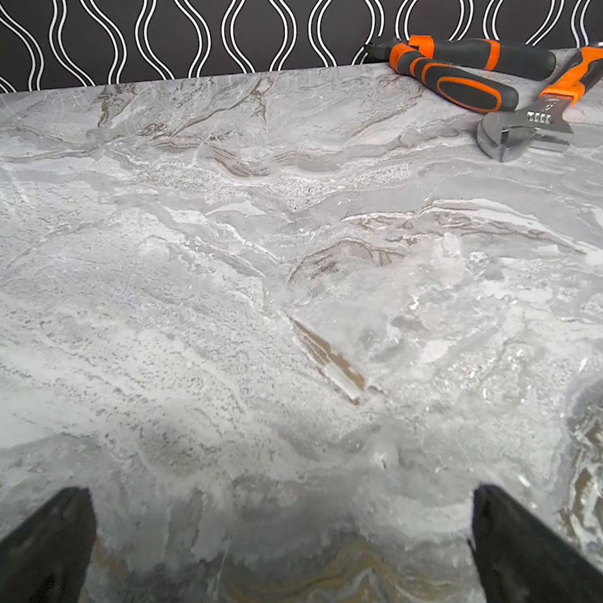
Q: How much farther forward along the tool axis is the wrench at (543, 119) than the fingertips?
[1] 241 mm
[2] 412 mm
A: 1
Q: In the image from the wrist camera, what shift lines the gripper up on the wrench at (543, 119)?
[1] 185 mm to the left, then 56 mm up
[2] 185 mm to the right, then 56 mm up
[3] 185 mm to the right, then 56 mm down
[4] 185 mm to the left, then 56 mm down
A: 2
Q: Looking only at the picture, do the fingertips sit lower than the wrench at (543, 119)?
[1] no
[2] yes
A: 2
